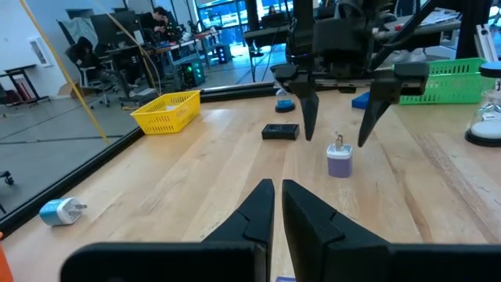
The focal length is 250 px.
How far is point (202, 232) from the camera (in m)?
0.276
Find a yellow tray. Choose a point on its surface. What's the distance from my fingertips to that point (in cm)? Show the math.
Where the fingertips would meet: pixel (276, 188), depth ≈ 11.0 cm
Yellow tray: pixel (164, 116), depth ≈ 54.1 cm
Forward = object depth - fingertip depth = 54.1 - 11.0 = 43.1 cm
Right of the fingertips ≈ -19.8 cm
Down from the fingertips ≈ -7.7 cm
Total distance = sqrt(forward^2 + right^2 + down^2) = sqrt(43.1^2 + (-19.8)^2 + (-7.7)^2) = 48.1 cm
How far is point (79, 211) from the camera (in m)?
0.341
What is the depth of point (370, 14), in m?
0.282
